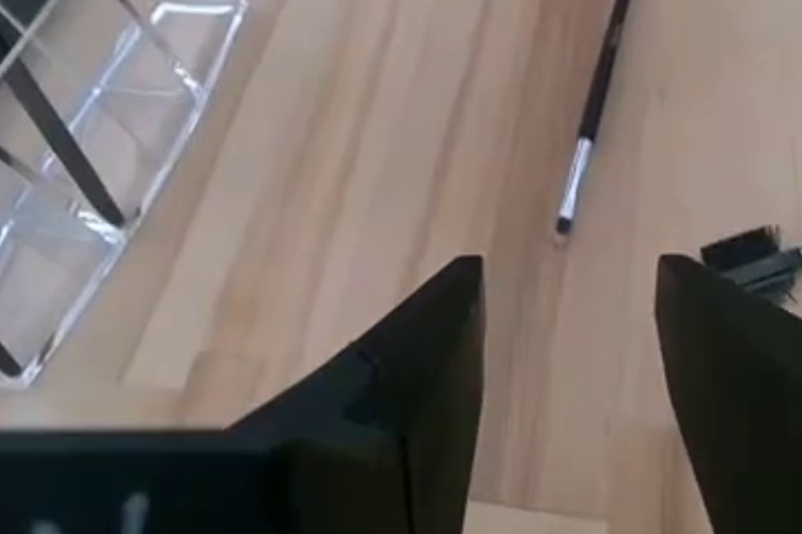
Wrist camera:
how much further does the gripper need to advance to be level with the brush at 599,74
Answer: Only counting the approach direction, the brush at 599,74 is forward of the fingertip plane by 16.6 centimetres.
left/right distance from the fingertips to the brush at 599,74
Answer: To line the gripper up with the brush at 599,74, it needs to move 2.2 centimetres right.
